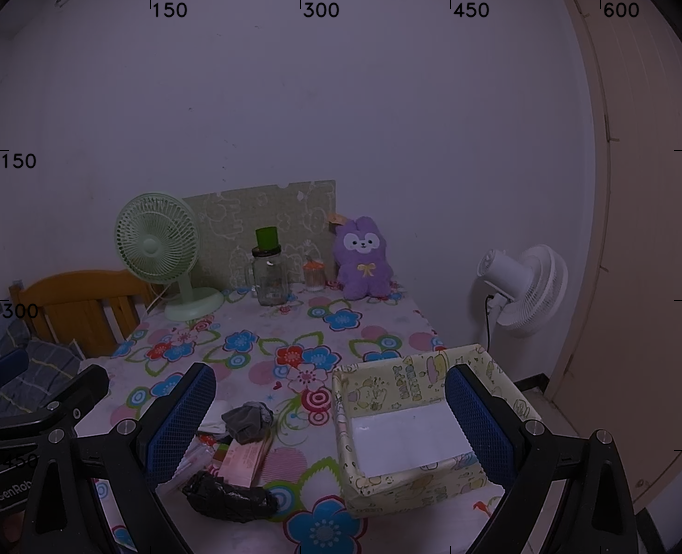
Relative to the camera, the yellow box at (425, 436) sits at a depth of 311 mm.
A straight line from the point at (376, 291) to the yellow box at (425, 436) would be 427 mm long.
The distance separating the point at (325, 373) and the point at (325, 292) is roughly 323 mm.
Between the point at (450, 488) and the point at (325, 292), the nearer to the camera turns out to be the point at (450, 488).
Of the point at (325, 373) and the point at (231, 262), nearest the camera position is the point at (325, 373).
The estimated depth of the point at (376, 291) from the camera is 704 mm.
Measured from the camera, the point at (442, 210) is 809 mm away.
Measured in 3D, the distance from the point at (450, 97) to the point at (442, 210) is 360 mm.
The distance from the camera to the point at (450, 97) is 684 mm.
